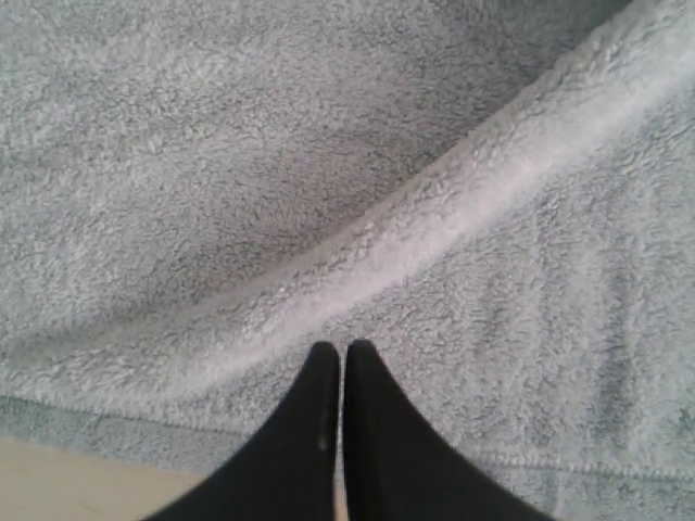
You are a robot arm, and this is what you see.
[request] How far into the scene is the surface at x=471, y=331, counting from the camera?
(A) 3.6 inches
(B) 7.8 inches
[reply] B
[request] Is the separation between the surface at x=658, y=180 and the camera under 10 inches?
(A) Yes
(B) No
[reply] A
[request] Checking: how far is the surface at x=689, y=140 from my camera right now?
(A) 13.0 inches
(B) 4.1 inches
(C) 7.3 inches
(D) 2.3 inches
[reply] C
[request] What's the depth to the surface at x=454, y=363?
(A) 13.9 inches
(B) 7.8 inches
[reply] B
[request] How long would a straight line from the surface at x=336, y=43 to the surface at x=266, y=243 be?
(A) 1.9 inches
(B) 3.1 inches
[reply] B
